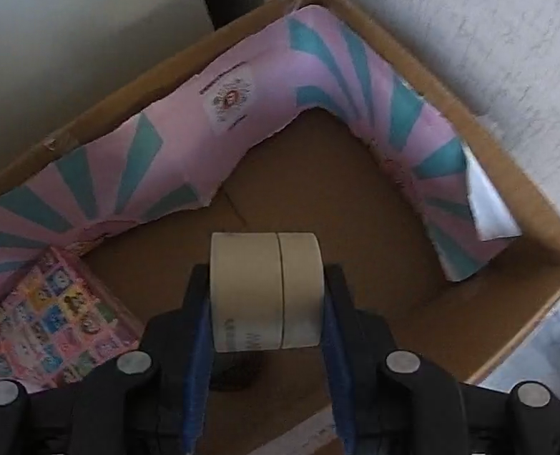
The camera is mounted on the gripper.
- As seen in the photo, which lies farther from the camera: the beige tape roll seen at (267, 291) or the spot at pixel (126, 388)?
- The beige tape roll seen at (267, 291) is deeper.
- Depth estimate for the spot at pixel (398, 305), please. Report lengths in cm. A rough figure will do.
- It's 22 centimeters away.
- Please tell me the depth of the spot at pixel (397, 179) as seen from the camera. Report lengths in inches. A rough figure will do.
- Close to 9 inches.
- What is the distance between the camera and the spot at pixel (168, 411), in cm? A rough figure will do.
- Roughly 7 centimeters from the viewpoint.
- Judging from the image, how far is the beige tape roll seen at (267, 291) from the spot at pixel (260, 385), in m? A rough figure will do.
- Just about 0.13 meters.
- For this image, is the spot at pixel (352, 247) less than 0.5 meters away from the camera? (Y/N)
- Y
